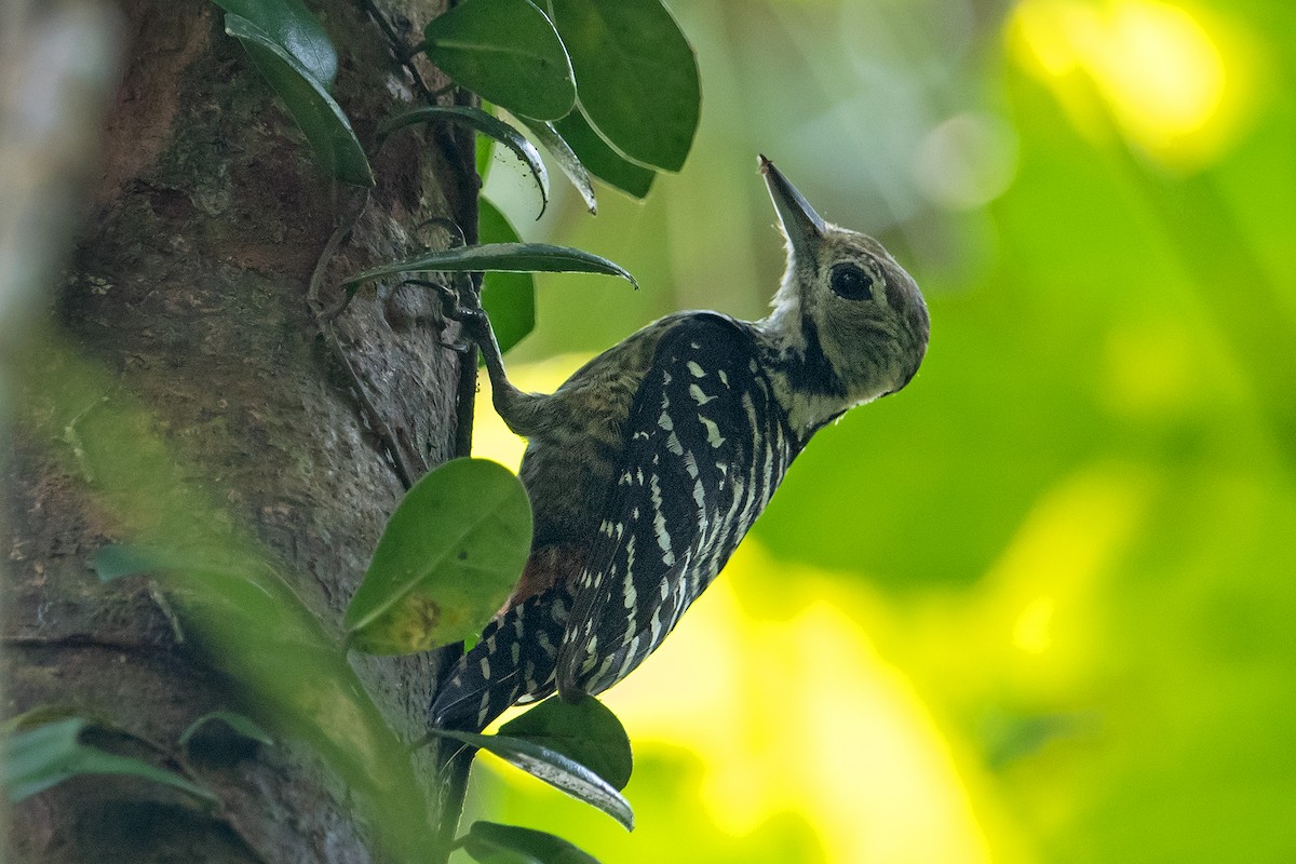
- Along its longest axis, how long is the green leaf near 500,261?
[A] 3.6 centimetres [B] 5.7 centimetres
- B
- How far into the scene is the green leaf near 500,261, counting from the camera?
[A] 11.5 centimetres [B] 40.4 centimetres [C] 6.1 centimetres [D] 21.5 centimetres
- B
